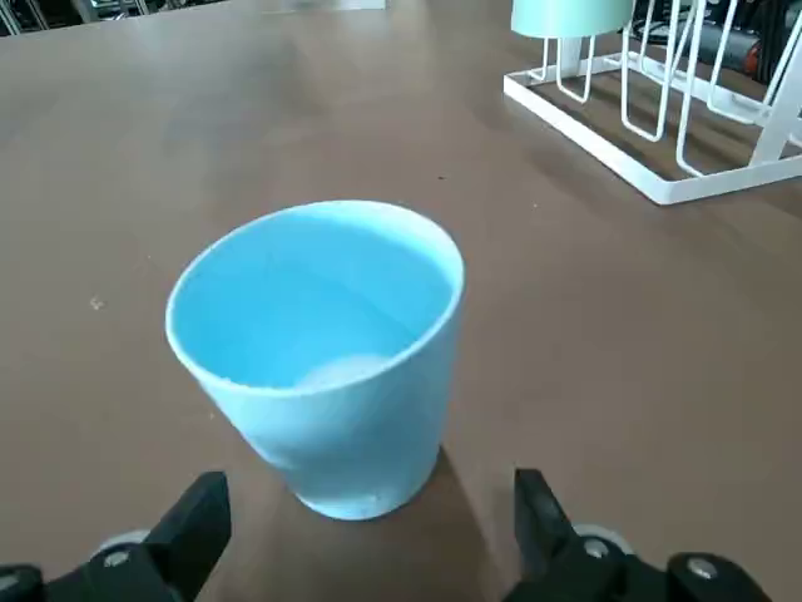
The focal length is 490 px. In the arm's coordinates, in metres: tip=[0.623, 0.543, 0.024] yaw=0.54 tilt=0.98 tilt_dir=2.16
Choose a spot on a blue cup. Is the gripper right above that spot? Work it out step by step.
Blue cup: at (364, 376)
Where the gripper would land: (382, 500)
Offset right in the image ≈ 0.006 m (as if seen from straight overhead; perspective puts the point's pixel left of the landing spot)
Offset up in the image ≈ -0.015 m (as if seen from straight overhead; perspective puts the point's pixel above the landing spot)
Image right, in the arm's axes = (cos(yaw), sin(yaw)) = (cos(0.54), sin(0.54)) = (0.858, 0.514)
Image up, in the arm's axes = (-sin(yaw), cos(yaw)) = (-0.514, 0.858)
Move = offset right × image right + offset up × image up = 0.006 × (0.858, 0.514) + (-0.015) × (-0.514, 0.858) = (0.013, -0.010) m
New position = tip + move = (0.623, 0.543) + (0.013, -0.010) = (0.636, 0.533) m
Length of the move = √(0.013² + (-0.010)²) = 0.016 m
Lined up (within 0.02 m)? 0.016 < 0.02, so yes
